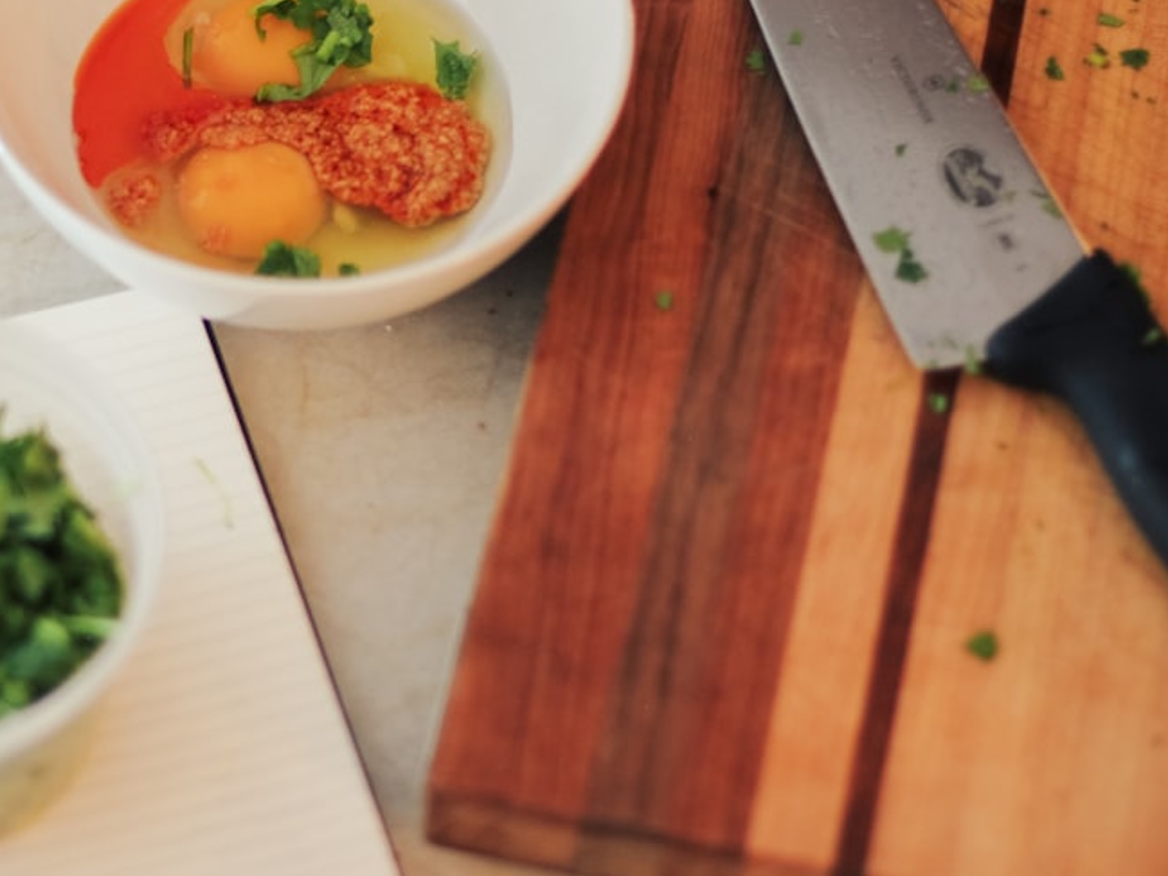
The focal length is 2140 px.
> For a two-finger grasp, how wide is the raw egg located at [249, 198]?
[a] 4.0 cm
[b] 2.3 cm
a
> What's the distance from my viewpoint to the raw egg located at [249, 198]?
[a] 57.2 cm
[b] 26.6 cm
a
